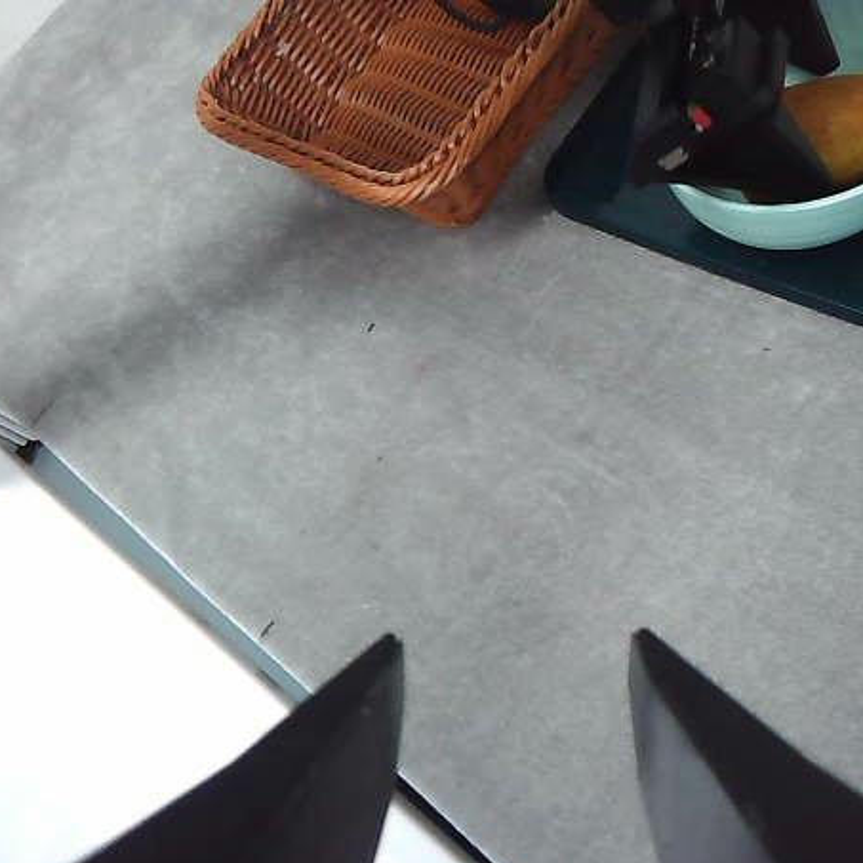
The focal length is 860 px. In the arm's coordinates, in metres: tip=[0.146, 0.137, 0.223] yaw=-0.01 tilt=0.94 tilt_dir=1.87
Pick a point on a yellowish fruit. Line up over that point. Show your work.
Yellowish fruit: pixel (850, 119)
Going straight down, the gripper lands at: (743, 821)
Offset right in the picture ≈ 0.078 m
Offset up in the picture ≈ 0.245 m
Picture right, in the arm's axes = (cos(yaw), sin(yaw)) = (cos(-0.01), sin(-0.01)) = (1.000, -0.010)
Picture up, in the arm's axes = (-sin(yaw), cos(yaw)) = (0.010, 1.000)
Move = offset right · picture right + offset up · picture up = 0.078 · (1.000, -0.010) + 0.245 · (0.010, 1.000) = (0.080, 0.244) m
Goal = tip + move = (0.146, 0.137) + (0.080, 0.244) = (0.226, 0.381) m
Distance to move = √(0.080² + 0.244²) = 0.257 m
Lined up already (within 0.02 m)? 0.257 ≥ 0.02, so no
